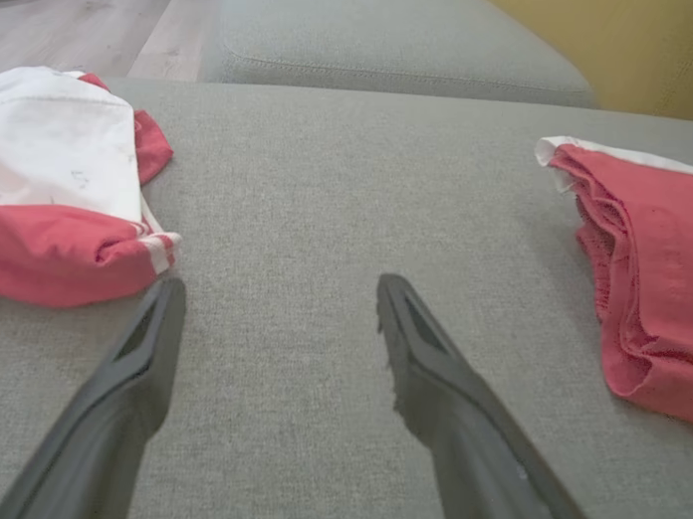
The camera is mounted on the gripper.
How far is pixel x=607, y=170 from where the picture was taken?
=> Roughly 0.257 m.
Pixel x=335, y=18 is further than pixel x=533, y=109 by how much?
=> Depth difference is 0.218 m.
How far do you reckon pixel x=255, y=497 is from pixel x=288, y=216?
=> I get 0.150 m.
